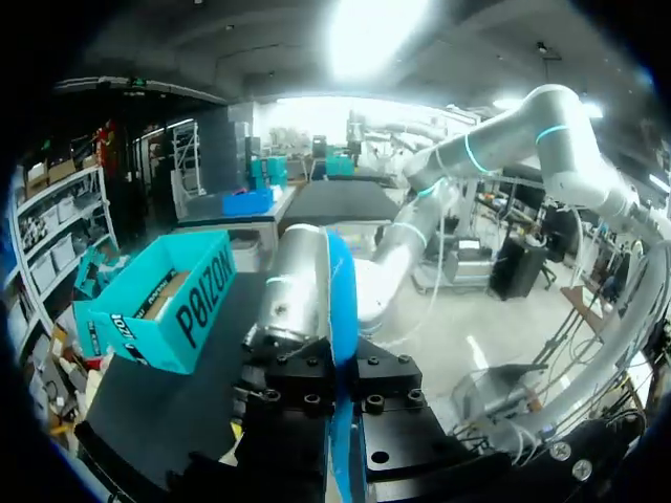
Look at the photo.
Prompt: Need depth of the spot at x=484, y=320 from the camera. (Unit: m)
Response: It's about 1.481 metres away.

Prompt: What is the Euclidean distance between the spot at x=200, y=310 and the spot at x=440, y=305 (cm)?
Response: About 169.2 centimetres, straight-line.

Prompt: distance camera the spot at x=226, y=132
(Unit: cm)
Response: Its depth is about 130.6 centimetres.

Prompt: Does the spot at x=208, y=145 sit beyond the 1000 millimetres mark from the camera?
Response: Yes

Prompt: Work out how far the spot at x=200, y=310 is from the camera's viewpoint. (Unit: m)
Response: Approximately 0.418 metres.

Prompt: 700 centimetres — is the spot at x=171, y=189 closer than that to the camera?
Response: Yes

